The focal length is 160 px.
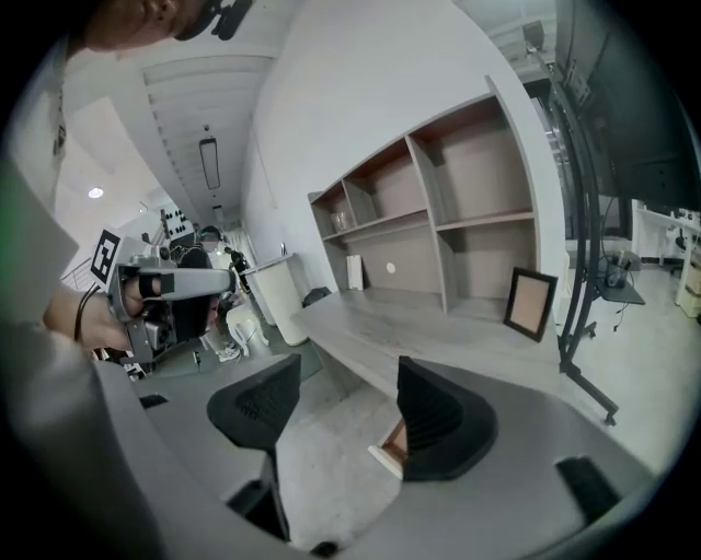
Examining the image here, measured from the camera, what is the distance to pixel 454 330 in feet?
1.34

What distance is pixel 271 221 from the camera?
2.02 m

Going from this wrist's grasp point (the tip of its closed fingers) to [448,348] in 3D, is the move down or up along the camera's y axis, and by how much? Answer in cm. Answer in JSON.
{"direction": "down", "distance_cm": 13.1}

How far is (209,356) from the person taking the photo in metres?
1.48

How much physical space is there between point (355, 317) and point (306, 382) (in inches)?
25.34

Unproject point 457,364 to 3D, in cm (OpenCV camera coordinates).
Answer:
(23.5, 20.0, 30.6)

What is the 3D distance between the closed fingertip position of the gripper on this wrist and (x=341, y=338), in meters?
0.48

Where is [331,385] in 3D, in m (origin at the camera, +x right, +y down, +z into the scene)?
(-0.145, 0.783, 1.039)

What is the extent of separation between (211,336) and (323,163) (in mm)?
1912

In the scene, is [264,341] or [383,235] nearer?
[383,235]

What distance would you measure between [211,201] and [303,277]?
3335 millimetres

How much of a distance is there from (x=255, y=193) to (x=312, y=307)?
227.8 cm

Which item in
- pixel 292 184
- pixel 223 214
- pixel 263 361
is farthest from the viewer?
pixel 223 214

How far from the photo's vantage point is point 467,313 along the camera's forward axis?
454 millimetres

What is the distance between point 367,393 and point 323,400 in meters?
0.32

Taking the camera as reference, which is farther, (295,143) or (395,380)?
(295,143)

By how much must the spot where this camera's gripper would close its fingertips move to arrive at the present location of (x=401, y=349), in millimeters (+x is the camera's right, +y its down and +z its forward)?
(141, 149, 310)

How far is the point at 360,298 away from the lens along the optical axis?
0.85 meters

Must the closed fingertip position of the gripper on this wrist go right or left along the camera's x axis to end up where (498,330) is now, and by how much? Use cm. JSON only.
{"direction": "right", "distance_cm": 39.0}

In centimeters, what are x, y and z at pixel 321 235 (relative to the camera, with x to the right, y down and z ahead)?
(-17.2, -22.4, 91.3)

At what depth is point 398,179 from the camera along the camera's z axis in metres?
0.58

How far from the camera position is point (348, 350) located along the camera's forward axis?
0.48m

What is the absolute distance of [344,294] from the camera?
95.8 cm

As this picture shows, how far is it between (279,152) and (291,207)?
0.51 m

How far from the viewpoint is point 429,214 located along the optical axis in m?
0.42

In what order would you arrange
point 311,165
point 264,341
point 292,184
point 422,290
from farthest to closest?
point 264,341 → point 292,184 → point 311,165 → point 422,290

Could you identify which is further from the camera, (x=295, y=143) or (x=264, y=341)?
(x=264, y=341)
